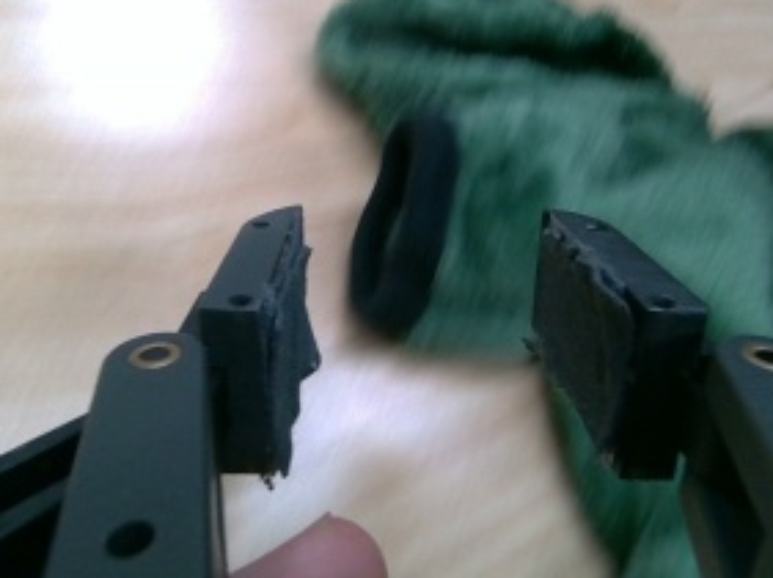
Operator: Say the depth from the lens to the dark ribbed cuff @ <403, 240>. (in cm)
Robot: ~13 centimeters.
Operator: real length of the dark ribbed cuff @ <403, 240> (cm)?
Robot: ~5 centimeters.
